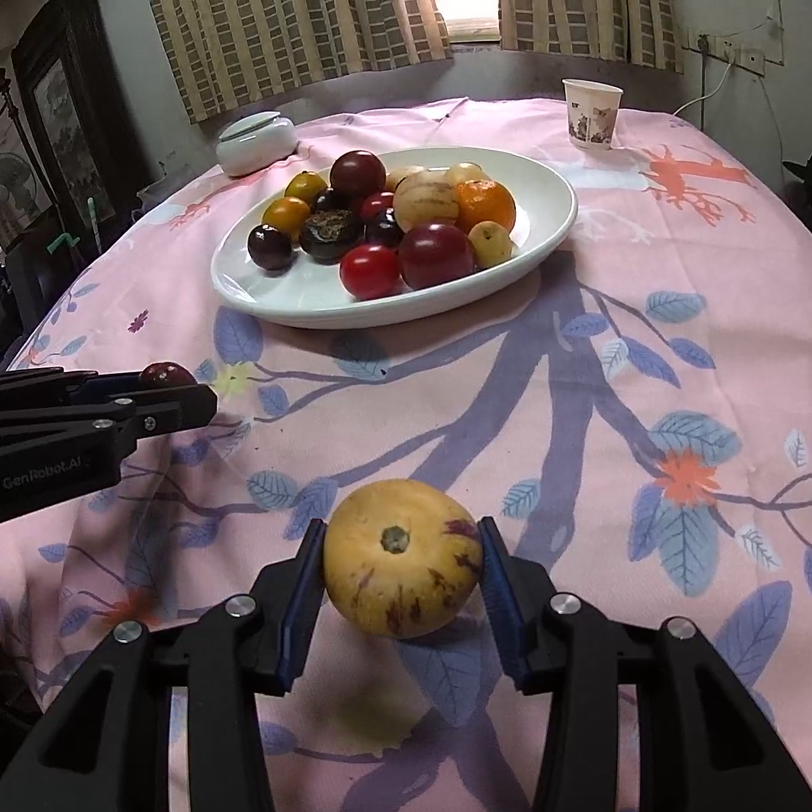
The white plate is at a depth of 23.6 cm.
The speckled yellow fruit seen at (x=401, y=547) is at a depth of 10.0 cm.
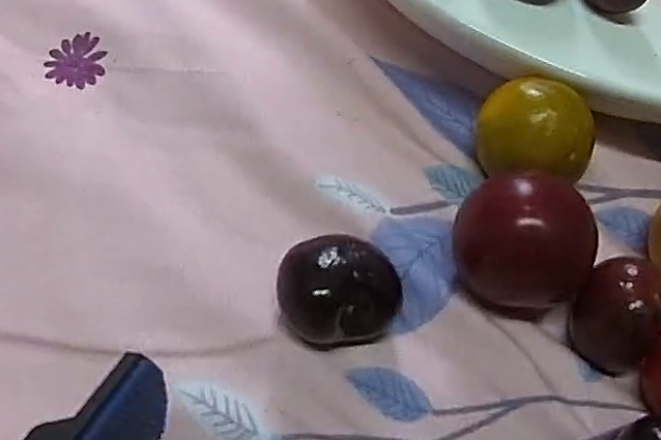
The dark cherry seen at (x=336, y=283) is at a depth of 15.4 cm.
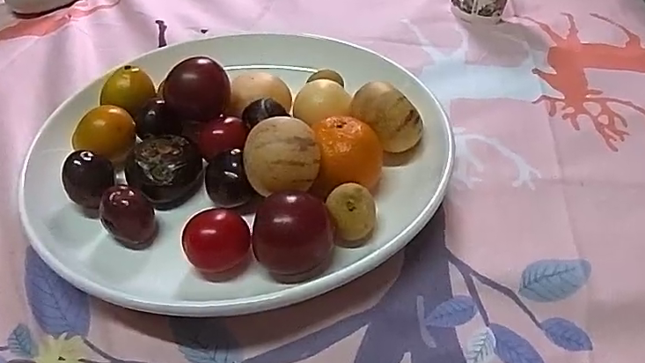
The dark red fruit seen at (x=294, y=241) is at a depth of 24.5 cm.
